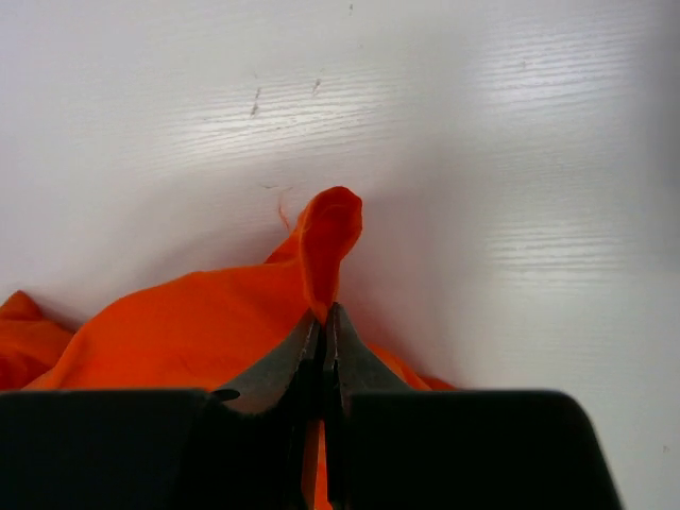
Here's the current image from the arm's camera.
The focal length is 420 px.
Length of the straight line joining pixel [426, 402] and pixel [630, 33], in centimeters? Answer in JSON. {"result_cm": 24.9}
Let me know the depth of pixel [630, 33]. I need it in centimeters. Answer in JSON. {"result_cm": 20.3}
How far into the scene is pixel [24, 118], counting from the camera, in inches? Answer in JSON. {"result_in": 12.4}
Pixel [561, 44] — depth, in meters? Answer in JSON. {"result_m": 0.212}
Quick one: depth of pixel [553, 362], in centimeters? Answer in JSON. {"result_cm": 28.0}
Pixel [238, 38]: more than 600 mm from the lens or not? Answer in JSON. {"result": false}
